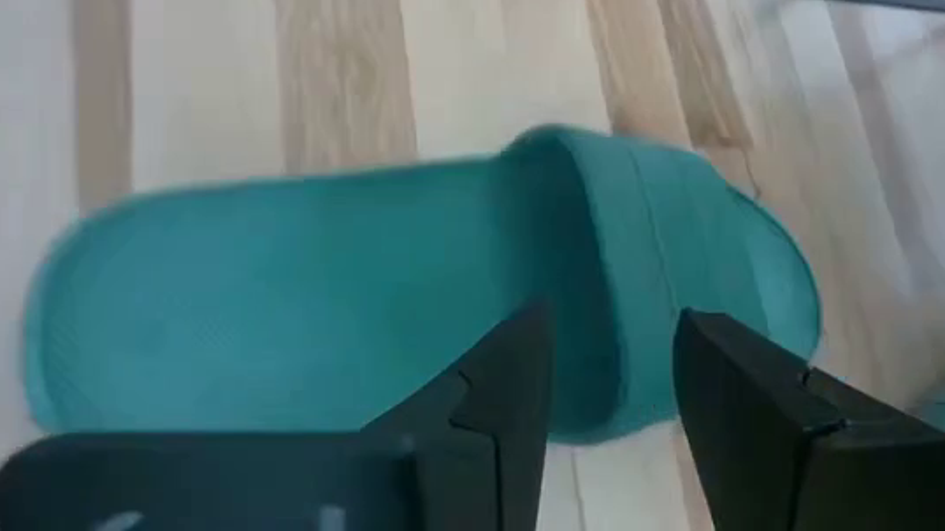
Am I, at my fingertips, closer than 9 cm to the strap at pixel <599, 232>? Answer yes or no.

yes

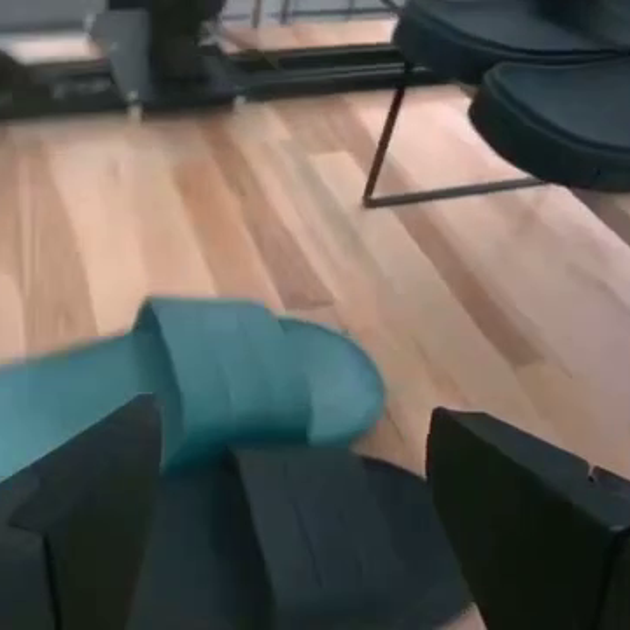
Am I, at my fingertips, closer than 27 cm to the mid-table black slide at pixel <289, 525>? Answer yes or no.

yes

